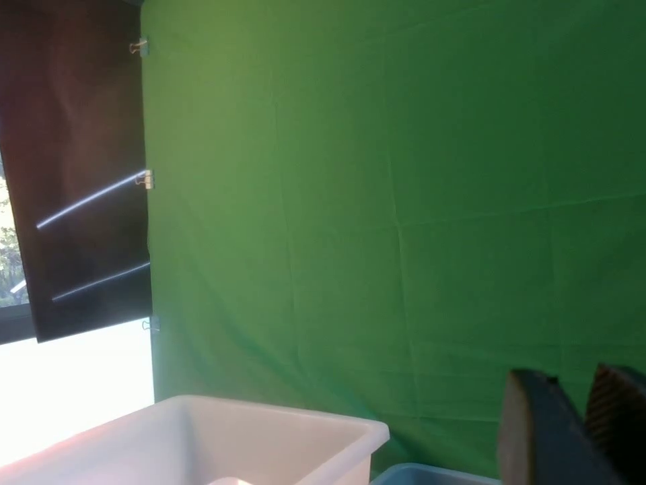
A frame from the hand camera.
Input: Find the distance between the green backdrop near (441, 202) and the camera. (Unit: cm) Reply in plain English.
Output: In this image, the depth of the green backdrop near (441, 202) is roughly 72.8 centimeters.
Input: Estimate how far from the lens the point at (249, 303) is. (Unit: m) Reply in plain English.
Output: The distance between the lens and the point at (249, 303) is 0.930 meters.
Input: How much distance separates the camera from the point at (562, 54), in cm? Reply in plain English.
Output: In camera coordinates, the point at (562, 54) has a depth of 62.9 centimeters.
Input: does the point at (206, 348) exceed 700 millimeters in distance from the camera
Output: yes
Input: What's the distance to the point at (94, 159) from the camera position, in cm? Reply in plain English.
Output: The distance from the camera to the point at (94, 159) is 110.1 centimeters.
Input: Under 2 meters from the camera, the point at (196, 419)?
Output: yes
